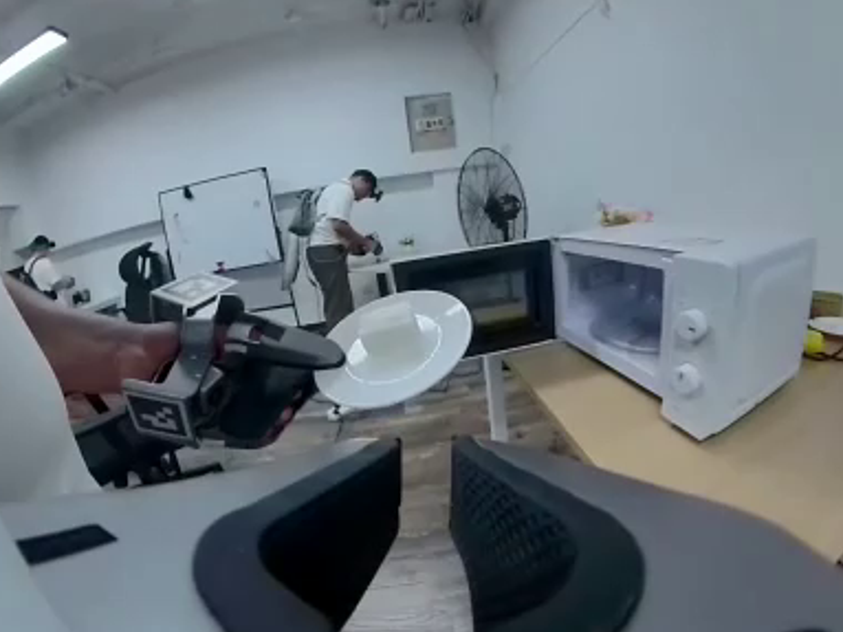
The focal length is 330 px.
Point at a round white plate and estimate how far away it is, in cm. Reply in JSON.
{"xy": [403, 342], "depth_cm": 30.6}
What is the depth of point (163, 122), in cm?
269.6
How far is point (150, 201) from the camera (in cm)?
279.3
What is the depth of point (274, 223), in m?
2.900
